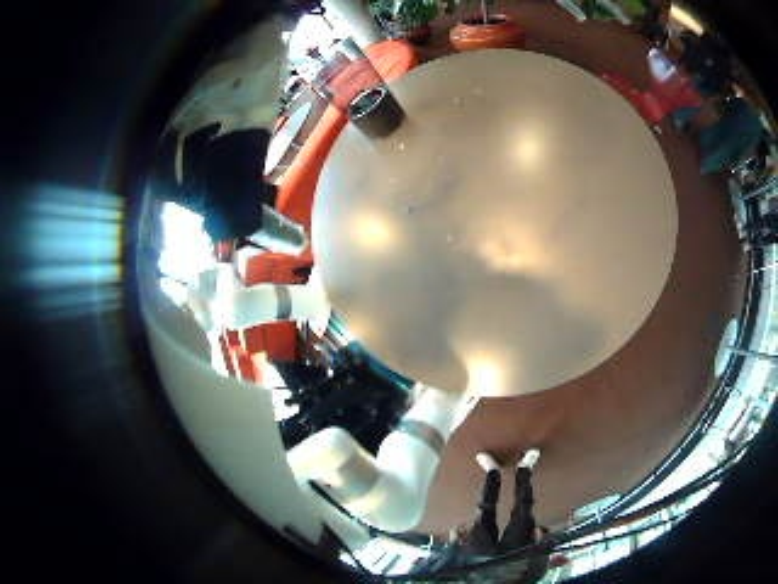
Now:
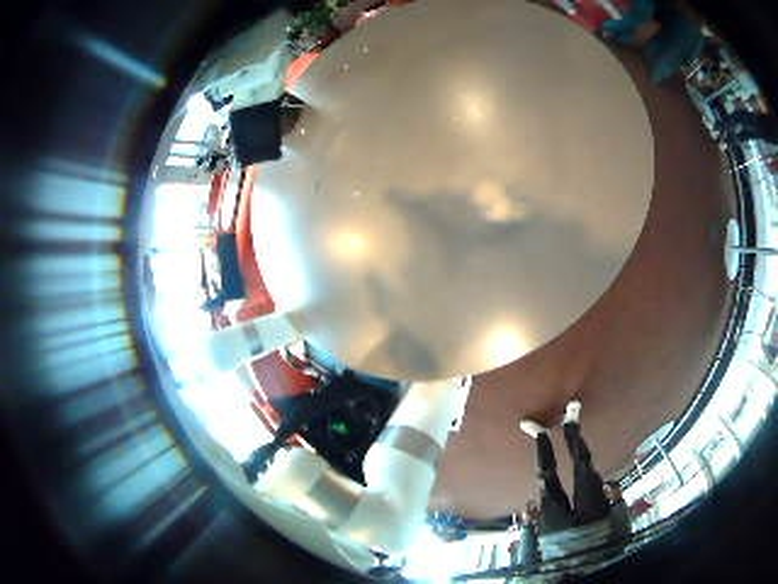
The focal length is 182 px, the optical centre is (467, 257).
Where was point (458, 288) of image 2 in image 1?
[506, 335]
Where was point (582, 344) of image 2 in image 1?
[560, 401]
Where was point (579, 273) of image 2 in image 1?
[587, 349]
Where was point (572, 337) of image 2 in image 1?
[554, 392]
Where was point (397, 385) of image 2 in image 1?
[410, 387]
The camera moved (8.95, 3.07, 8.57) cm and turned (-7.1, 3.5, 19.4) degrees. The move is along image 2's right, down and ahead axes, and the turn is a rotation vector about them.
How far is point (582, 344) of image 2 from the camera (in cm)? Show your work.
In image 1: (560, 401)
Lens distortion: too large to triangulate
Depth ≈ 93.0 cm
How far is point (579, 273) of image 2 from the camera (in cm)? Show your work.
In image 1: (587, 349)
Lens distortion: too large to triangulate
Depth ≈ 18.5 cm
